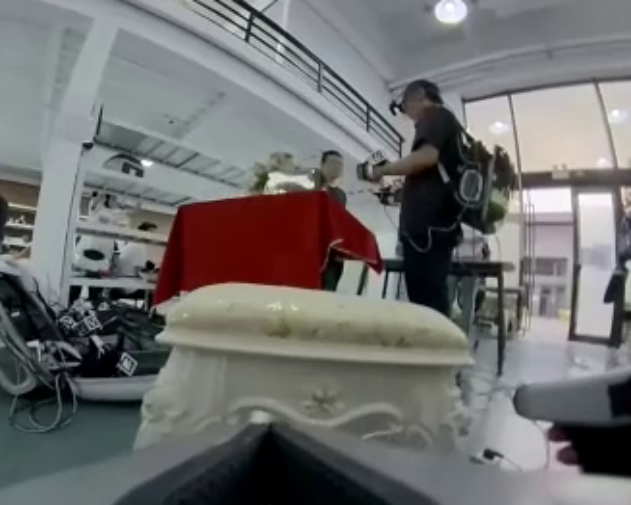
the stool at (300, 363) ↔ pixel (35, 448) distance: 67 cm
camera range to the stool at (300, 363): 20 cm
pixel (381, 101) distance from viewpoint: 532 cm
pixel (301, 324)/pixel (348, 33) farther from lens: pixel (348, 33)
